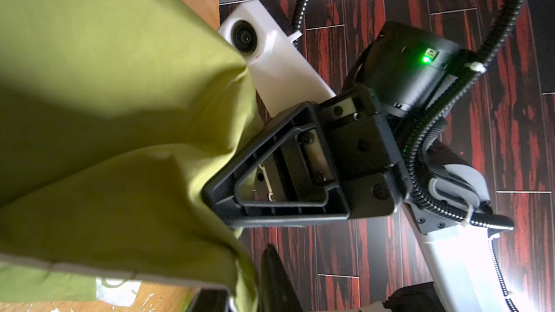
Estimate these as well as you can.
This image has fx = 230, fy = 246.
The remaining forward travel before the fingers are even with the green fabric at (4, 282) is thirty millimetres.
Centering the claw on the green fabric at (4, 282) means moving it one hundred fifty-two millimetres left and fifty-nine millimetres down.
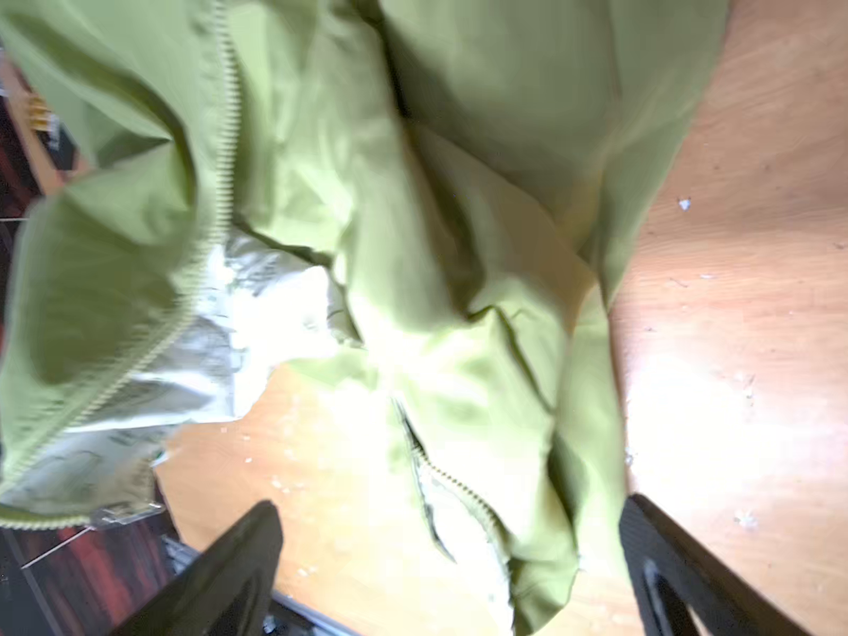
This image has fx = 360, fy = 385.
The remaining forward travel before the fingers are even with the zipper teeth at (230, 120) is one hundred fifty millimetres.
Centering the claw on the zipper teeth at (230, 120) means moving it one hundred eleven millimetres left and eighty-nine millimetres up.
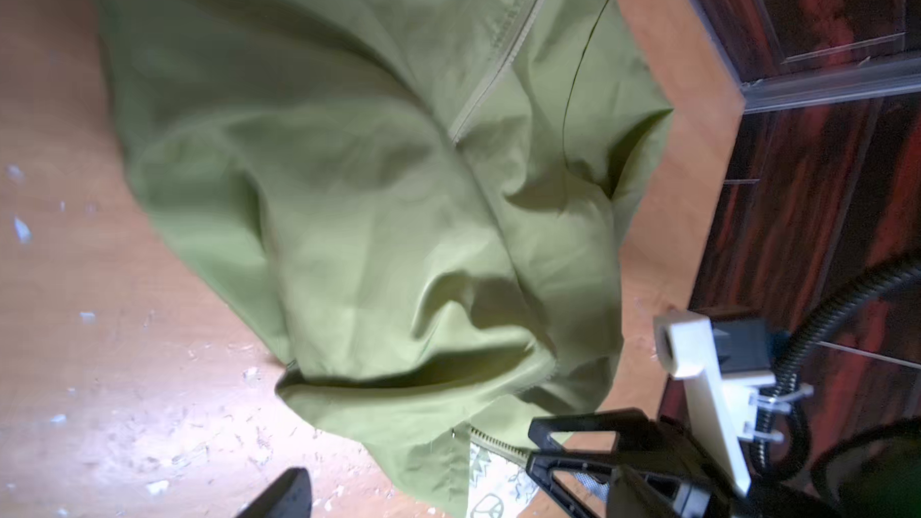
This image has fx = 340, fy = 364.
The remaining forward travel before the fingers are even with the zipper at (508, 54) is one hundred eighty-six millimetres.
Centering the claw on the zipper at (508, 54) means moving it thirty-six millimetres right and one hundred sixteen millimetres up.
